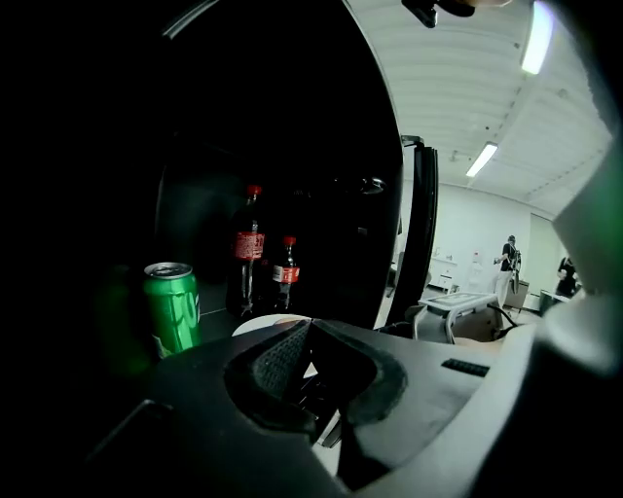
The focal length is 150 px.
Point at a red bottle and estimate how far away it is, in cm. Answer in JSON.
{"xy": [247, 237], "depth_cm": 22.6}
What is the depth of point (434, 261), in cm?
285.0
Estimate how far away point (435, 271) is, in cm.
282.1
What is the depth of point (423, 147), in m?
0.20
